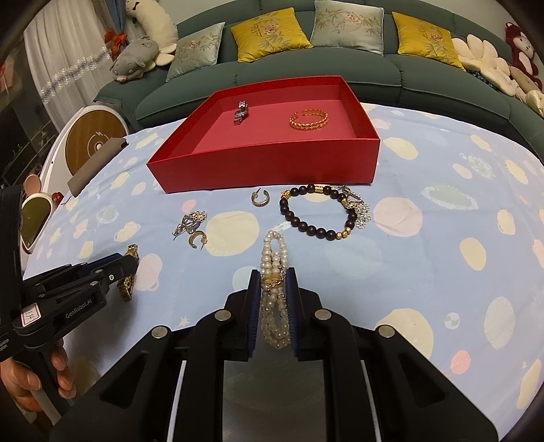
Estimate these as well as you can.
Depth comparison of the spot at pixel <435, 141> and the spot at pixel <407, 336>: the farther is the spot at pixel <435, 141>.
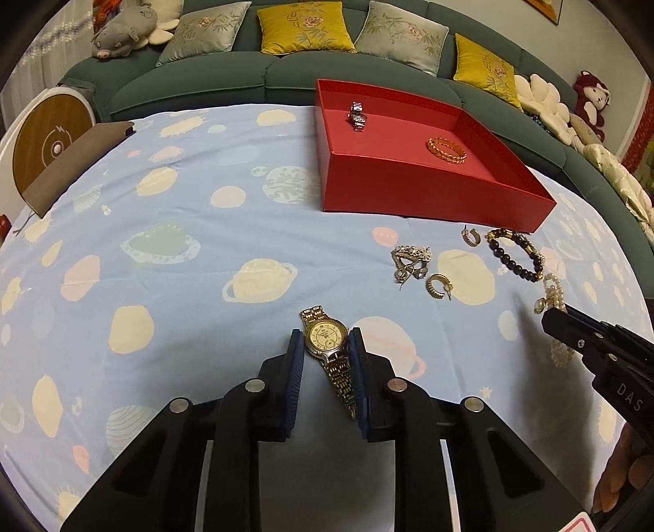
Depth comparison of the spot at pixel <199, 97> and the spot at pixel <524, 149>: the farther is the spot at pixel <524, 149>.
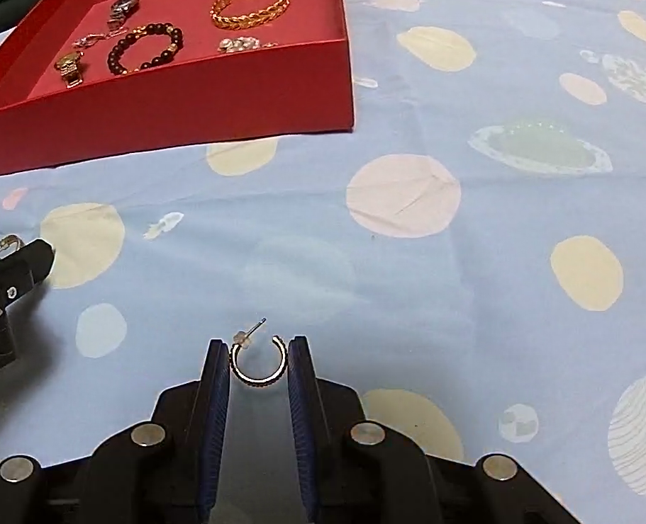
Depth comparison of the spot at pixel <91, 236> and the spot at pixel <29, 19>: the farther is the spot at pixel <29, 19>.
